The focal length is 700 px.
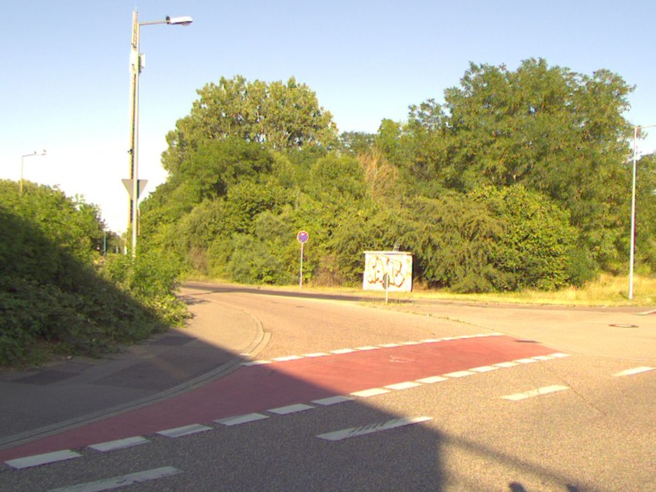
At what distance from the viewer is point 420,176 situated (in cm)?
5772

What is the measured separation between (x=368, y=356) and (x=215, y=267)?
107 feet

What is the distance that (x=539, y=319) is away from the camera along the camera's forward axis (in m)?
20.1

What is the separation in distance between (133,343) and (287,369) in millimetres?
3416

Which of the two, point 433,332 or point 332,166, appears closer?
point 433,332

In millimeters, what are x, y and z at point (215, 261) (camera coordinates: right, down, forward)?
(-6930, 920, 43318)

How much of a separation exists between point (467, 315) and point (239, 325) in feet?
27.2

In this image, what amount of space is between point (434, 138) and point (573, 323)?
36.4 meters

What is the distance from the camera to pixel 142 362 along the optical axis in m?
10.2

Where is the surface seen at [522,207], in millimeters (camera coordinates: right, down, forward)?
(10146, -1910, 36813)

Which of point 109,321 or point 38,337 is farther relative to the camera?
point 109,321

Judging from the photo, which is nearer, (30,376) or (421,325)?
(30,376)

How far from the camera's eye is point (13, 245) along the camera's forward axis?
38.1ft

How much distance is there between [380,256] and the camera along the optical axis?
37.7 meters

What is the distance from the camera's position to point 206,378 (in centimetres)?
936

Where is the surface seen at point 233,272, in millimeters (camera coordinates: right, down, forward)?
(-5669, 1538, 41982)

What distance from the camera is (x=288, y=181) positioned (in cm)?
5143

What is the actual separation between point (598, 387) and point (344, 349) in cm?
470

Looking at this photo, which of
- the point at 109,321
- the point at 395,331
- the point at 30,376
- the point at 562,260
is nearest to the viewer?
the point at 30,376

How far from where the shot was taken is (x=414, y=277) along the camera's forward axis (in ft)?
133

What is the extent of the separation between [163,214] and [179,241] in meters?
17.0

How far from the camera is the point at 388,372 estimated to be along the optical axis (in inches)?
395

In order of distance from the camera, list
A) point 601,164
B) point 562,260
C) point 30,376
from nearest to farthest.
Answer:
point 30,376, point 562,260, point 601,164
